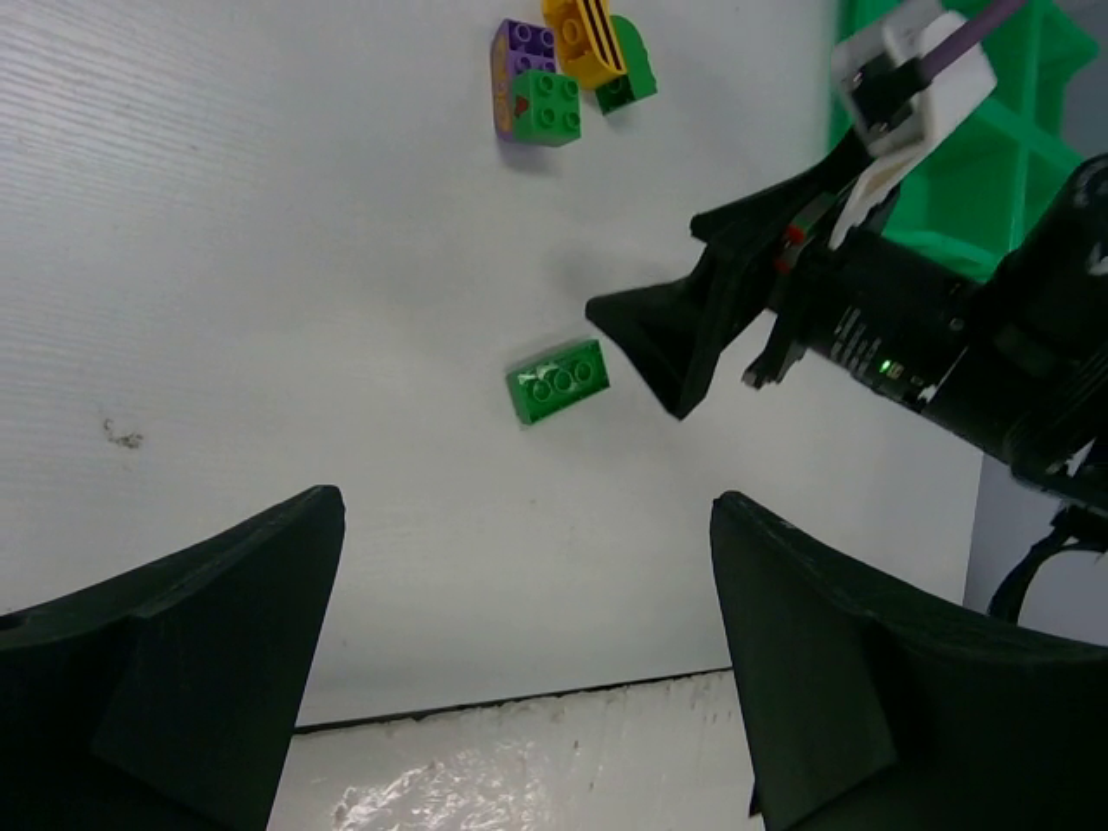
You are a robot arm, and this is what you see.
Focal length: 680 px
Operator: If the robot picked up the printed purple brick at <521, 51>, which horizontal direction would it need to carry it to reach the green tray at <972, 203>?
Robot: Right
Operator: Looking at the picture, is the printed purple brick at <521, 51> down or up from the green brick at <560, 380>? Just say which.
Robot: Up
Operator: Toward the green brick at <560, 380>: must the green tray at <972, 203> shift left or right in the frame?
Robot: Left
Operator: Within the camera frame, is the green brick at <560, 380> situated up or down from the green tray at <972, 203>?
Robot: Down
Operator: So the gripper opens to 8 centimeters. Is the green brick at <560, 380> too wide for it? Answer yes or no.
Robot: No
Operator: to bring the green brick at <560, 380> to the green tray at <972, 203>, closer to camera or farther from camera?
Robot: Farther
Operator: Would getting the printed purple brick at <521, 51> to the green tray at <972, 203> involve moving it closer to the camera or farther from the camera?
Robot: Farther
